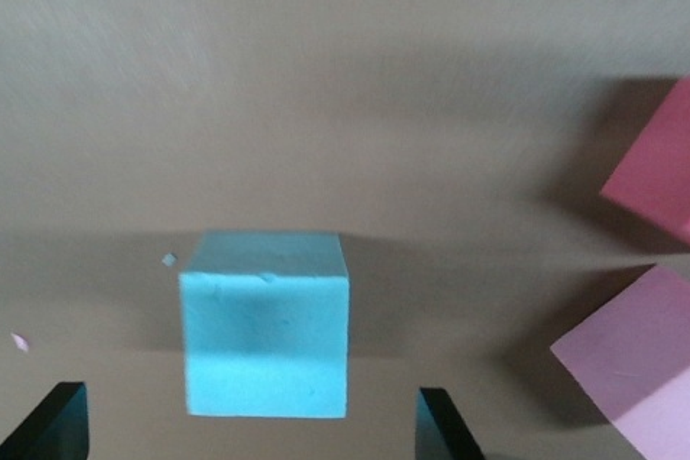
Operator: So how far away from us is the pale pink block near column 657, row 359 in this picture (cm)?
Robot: Approx. 22 centimeters.
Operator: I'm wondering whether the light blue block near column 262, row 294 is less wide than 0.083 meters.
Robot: Yes.
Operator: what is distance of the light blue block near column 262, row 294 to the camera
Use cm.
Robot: Approx. 21 centimeters.
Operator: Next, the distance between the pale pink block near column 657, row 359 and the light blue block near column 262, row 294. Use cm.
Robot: Approx. 16 centimeters.
